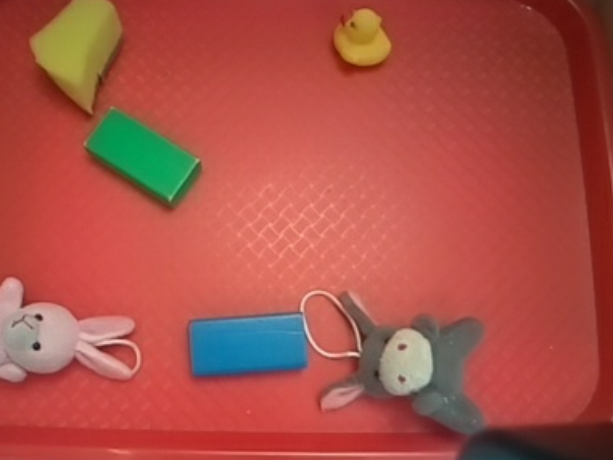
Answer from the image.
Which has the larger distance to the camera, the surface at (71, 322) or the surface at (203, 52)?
The surface at (203, 52), by depth.
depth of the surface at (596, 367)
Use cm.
That's 30.2 centimetres.
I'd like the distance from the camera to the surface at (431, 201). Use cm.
Roughly 31.4 centimetres from the viewpoint.
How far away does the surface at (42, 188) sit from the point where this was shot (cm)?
Roughly 29.5 centimetres from the viewpoint.
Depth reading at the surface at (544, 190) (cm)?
Roughly 32.3 centimetres from the viewpoint.
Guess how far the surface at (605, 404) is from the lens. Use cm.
29.1 centimetres.
